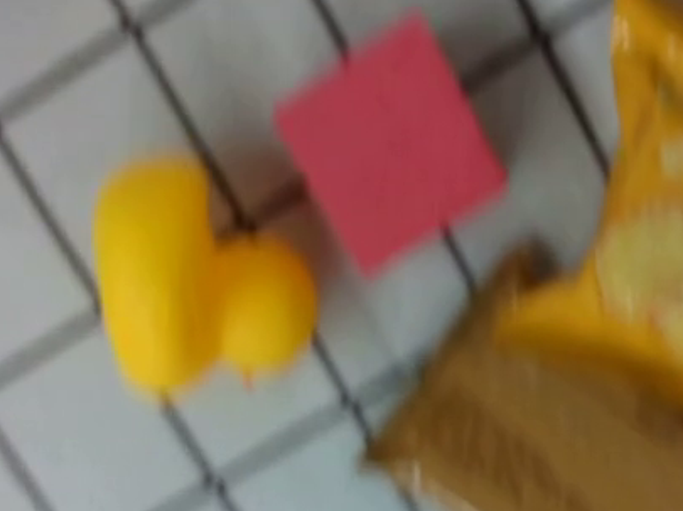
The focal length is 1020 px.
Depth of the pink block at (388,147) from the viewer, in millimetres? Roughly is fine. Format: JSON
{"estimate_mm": 220}
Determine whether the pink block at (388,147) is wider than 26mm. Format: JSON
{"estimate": true}
